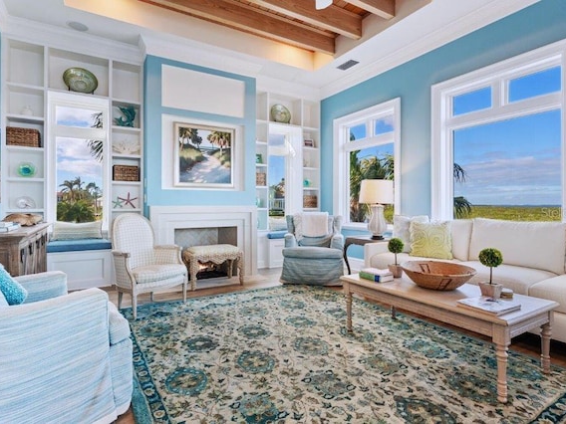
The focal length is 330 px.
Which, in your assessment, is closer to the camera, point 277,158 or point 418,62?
point 418,62

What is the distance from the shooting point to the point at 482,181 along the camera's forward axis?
3825mm

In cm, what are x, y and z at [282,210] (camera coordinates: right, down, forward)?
(-1, -3, 596)

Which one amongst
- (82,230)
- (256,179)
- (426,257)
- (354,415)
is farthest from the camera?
(256,179)

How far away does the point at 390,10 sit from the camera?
3685 mm

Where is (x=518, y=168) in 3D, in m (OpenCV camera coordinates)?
(2.49, -0.46, 3.51)

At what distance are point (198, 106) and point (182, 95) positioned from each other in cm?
25

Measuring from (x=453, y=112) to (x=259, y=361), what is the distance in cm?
363

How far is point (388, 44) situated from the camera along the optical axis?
4243mm

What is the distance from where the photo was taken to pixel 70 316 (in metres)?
1.46

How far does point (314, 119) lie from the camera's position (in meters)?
6.11

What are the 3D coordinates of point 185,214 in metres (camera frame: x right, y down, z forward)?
(-1.29, 0.03, 4.38)

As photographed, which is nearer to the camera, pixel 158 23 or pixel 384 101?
pixel 158 23

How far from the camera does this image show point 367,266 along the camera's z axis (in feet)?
13.0

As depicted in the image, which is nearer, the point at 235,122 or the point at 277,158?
the point at 235,122

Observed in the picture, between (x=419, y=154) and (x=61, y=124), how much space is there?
15.4 ft

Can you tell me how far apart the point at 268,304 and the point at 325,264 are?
3.40ft

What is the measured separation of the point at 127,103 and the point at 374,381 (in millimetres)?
4338

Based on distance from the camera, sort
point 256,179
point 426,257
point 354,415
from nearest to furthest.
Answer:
point 354,415 < point 426,257 < point 256,179

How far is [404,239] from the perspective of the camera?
383cm

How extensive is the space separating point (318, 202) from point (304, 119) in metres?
1.55

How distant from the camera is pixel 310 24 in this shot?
4.26 m

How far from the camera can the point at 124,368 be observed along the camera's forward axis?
168 centimetres
